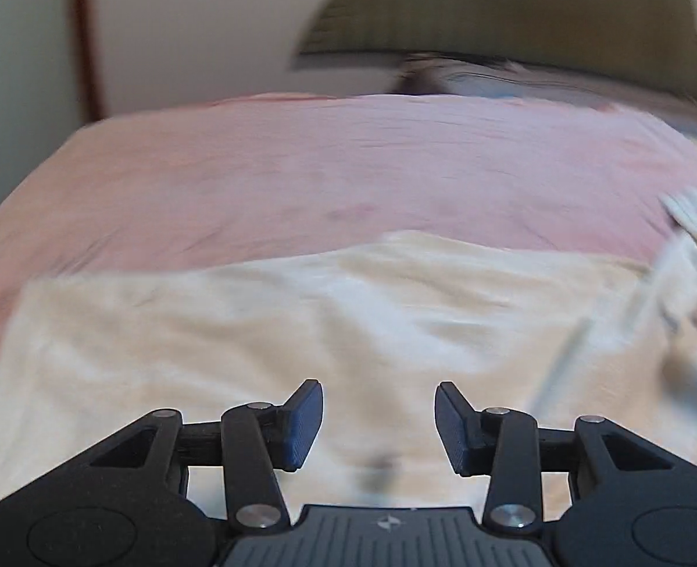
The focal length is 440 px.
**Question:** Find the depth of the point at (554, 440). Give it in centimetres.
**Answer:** Roughly 9.0 centimetres.

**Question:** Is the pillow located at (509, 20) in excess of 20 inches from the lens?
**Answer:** Yes.

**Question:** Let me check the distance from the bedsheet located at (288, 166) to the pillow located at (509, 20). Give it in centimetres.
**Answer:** Roughly 126.2 centimetres.

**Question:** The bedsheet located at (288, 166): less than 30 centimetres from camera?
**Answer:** No.

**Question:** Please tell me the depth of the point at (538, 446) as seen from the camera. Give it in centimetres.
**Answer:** Roughly 8.2 centimetres.

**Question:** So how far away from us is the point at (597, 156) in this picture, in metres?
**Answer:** Roughly 0.586 metres.

